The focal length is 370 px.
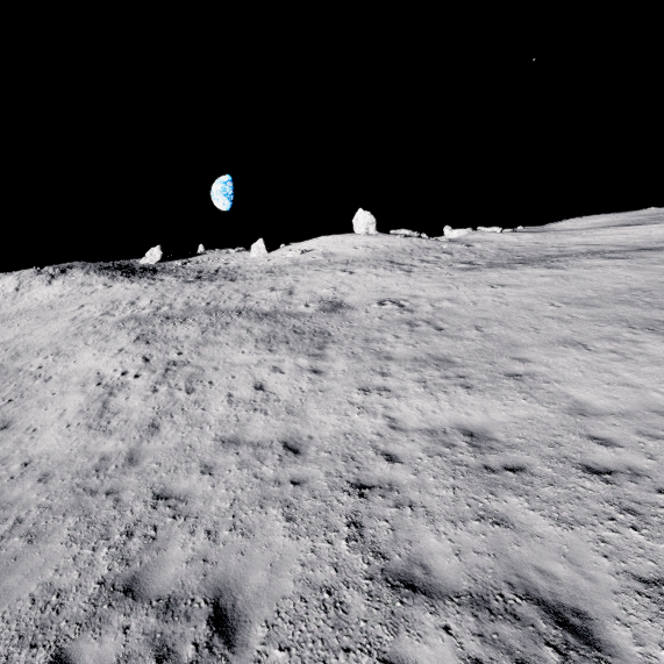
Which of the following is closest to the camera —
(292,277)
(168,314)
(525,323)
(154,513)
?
(154,513)

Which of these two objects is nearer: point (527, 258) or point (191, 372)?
point (191, 372)

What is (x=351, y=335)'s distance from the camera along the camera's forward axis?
15.6m

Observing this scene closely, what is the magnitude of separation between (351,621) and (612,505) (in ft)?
14.2

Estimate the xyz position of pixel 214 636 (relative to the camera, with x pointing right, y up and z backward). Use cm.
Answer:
(-147, -381, -455)

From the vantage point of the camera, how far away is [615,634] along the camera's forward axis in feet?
12.8

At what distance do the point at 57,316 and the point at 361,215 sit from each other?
106 ft

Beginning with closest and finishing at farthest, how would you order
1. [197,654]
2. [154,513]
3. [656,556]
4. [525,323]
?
[197,654]
[656,556]
[154,513]
[525,323]

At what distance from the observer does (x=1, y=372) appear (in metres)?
17.7

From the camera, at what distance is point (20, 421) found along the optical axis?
12359 millimetres

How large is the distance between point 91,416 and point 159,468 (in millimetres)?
5041

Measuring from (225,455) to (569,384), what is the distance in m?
8.76

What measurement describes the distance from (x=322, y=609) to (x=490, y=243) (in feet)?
125

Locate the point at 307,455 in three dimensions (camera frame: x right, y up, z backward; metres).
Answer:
(-0.54, -2.78, -8.27)

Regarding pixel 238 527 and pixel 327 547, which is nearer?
pixel 327 547

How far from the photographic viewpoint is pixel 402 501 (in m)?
6.38

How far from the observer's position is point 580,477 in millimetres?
6278

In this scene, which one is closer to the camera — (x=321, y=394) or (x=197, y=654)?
(x=197, y=654)

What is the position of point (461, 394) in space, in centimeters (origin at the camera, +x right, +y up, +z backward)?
(342, -168, -977)

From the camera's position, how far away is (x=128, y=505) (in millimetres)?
7433

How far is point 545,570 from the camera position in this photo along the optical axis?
15.6 ft

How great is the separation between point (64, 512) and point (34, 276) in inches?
1851

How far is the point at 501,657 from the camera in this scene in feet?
12.6
